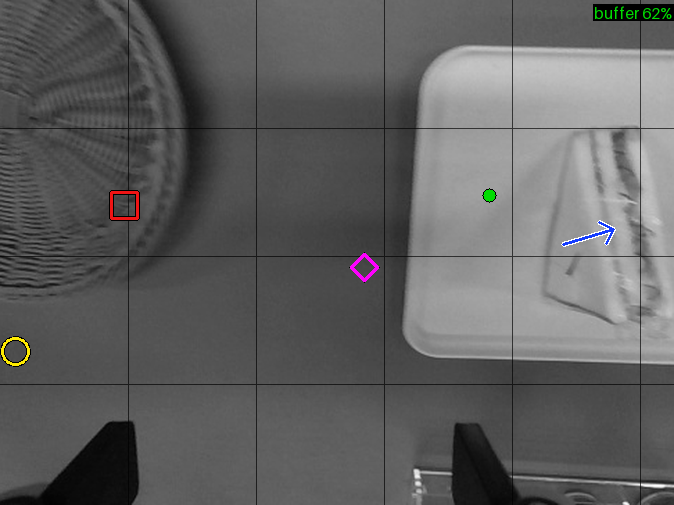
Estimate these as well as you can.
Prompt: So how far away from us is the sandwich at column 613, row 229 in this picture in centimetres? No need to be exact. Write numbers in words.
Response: thirty-seven centimetres

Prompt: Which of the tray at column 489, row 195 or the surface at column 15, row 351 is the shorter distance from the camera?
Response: the tray at column 489, row 195

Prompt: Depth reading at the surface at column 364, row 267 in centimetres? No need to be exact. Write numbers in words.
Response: forty-six centimetres

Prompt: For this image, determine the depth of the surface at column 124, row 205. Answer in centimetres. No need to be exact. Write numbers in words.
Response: forty-three centimetres

